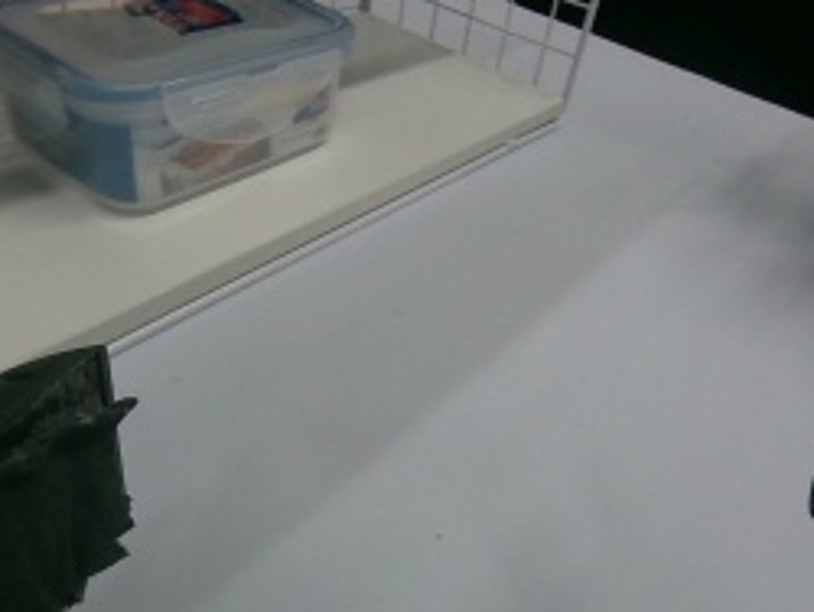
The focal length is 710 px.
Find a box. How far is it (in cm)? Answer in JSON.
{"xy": [164, 69], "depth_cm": 23.0}
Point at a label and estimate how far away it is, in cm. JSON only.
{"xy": [187, 14], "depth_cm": 26.4}
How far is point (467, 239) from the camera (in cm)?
30.1
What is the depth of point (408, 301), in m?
0.263
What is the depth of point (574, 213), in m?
0.332
